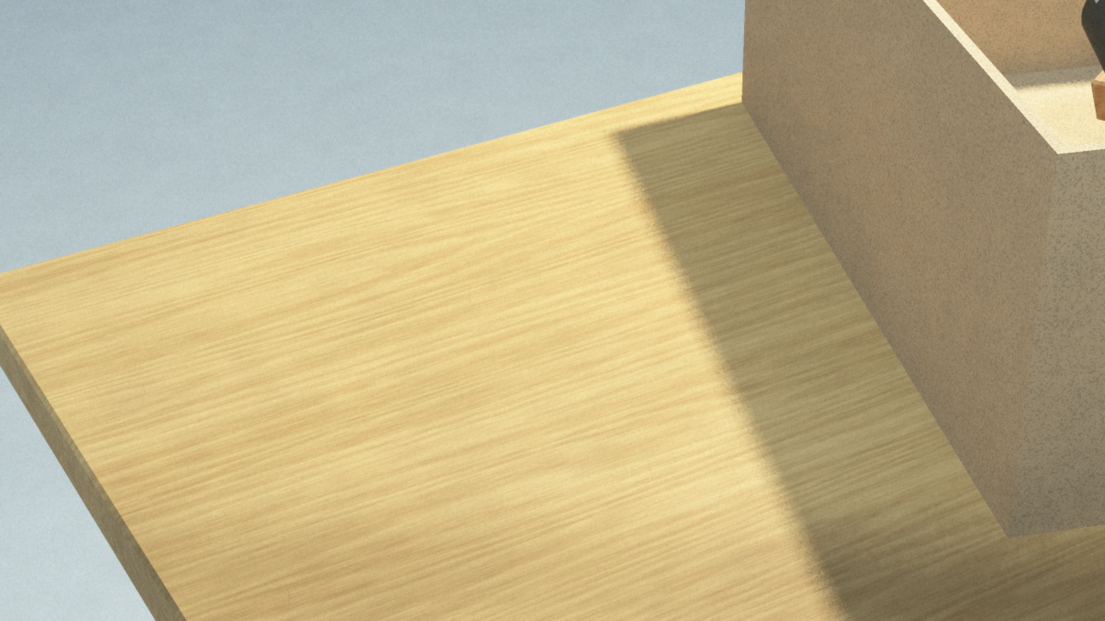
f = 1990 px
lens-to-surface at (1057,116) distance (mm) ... 1088
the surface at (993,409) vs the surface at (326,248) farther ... surface at (326,248)
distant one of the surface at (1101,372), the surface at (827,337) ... surface at (827,337)
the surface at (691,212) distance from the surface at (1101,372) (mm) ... 305
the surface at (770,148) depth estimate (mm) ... 1068
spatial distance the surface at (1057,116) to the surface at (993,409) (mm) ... 353
